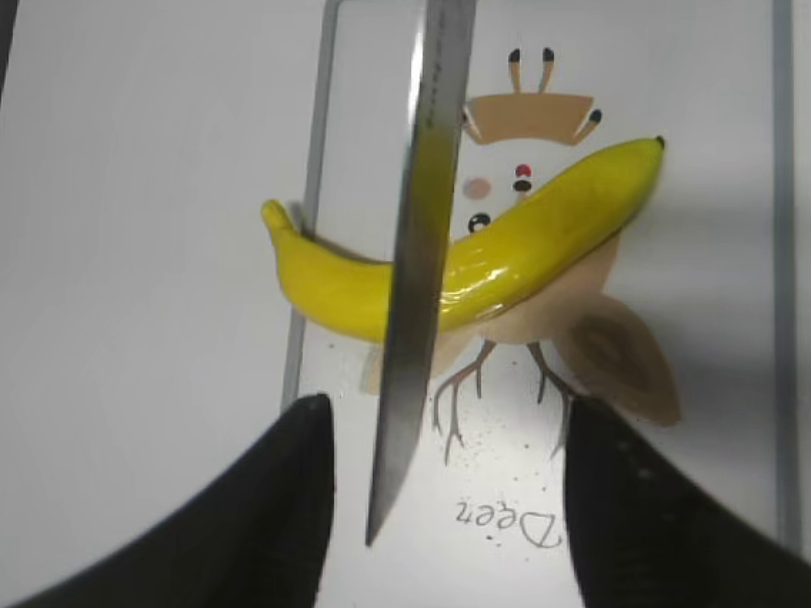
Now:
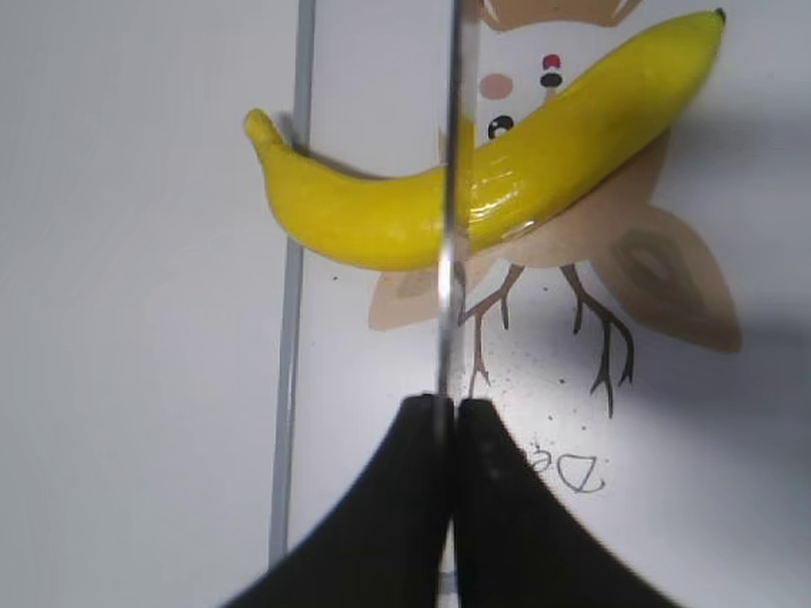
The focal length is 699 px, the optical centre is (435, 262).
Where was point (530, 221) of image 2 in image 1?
[499, 304]
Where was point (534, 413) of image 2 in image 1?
[501, 473]
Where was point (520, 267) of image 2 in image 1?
[493, 343]
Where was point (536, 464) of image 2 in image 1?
[502, 520]
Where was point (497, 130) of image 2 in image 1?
[476, 225]
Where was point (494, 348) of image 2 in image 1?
[468, 415]
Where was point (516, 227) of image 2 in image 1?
[487, 309]
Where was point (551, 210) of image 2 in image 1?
[519, 295]
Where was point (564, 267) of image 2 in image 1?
[530, 345]
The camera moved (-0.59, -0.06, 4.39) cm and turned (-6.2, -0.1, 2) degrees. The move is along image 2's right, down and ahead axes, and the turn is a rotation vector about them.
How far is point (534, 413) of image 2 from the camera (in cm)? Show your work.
Match in image 1: (501, 473)
Lens distortion: small
Corrected for the turn = (501, 473) rotated by (6.2, 0.1, -2) degrees = (506, 390)
Parallax in x = 506 - 534 = -28 px
Pixels from centre = 506 - 435 = 71 px
Depth = (focal length * move right - pixels from centre * move ahead) / parallax = (699 * (-0.59) - 71 * 4.39) / (-28) = (-412.41 - 311.69) / (-28) = -724.1 / (-28) = 25.9 cm
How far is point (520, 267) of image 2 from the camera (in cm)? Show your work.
Match in image 1: (493, 343)
Lens distortion: small
Corrected for the turn = (493, 343) rotated by (6.2, 0.1, -2) degrees = (495, 265)
Parallax in x = 495 - 520 = -25 px
Pixels from centre = 495 - 435 = 60 px
Depth = (focal length * move right - pixels from centre * move ahead) / parallax = (699 * (-0.59) - 60 * 4.39) / (-25) = (-412.41 - 263.4) / (-25) = -675.81 / (-25) = 27.0 cm
